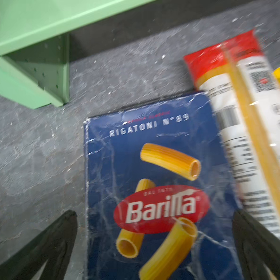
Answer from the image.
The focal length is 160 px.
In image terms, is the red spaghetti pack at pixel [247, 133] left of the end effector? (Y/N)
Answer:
N
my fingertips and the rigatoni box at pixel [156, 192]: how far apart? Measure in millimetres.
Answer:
57 mm
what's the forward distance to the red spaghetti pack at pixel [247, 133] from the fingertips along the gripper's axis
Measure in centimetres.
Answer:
7 cm
